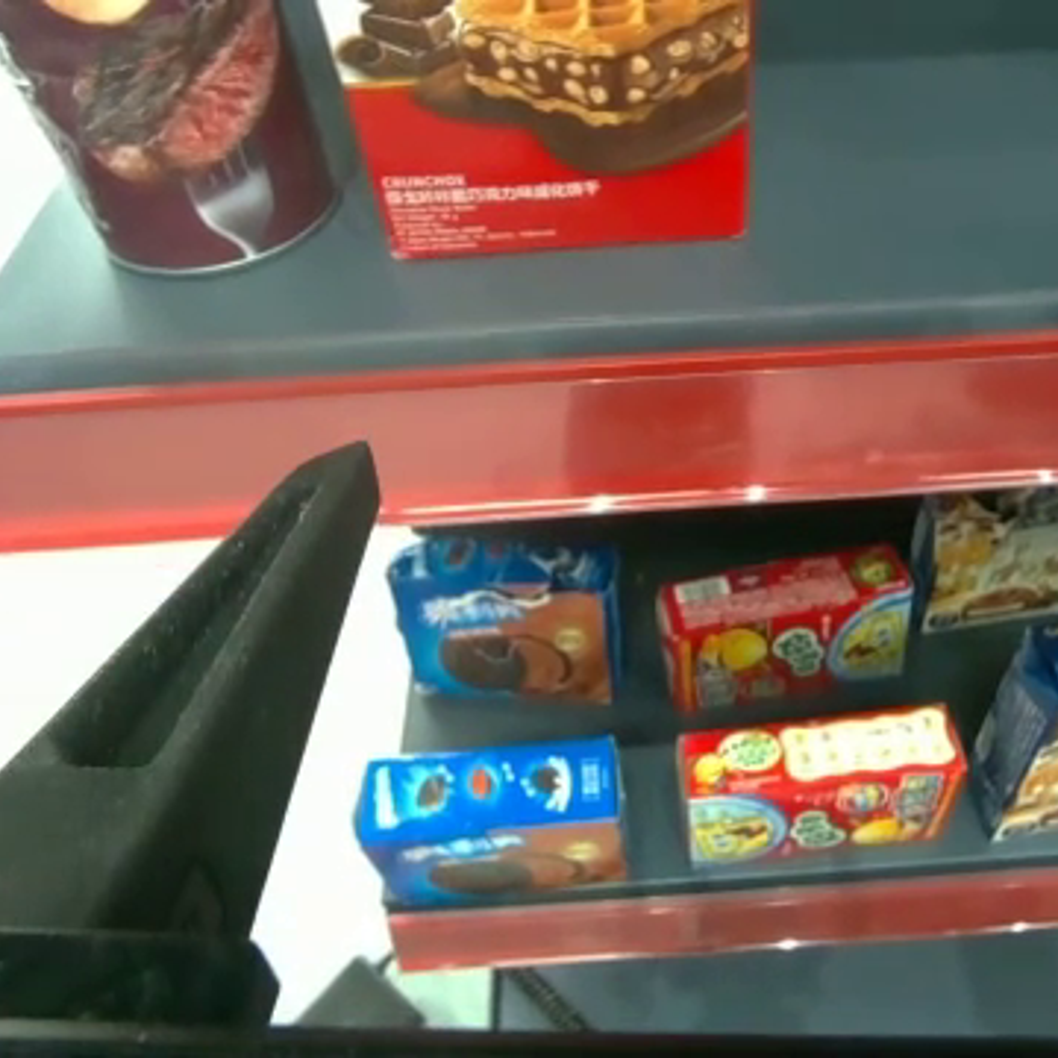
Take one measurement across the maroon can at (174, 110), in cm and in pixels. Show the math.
Actual size ~ 5.4 cm
Endpoints: (55, 148), (297, 73)
Size in the image = sqrt((297 - 55)**2 + (148 - 73)**2) = 253 px
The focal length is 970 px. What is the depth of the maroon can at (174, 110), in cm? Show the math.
Distance from the camera = focal length * actual size / size in the image = 970 * 5.4 / 253 = 20.7 cm
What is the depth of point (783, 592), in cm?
47.7
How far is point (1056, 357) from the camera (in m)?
0.21
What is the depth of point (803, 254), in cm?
22.4
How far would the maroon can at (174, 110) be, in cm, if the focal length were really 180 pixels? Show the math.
Distance from the camera = focal length * actual size / size in the image = 180 * 5.4 / 253 = 3.8 cm
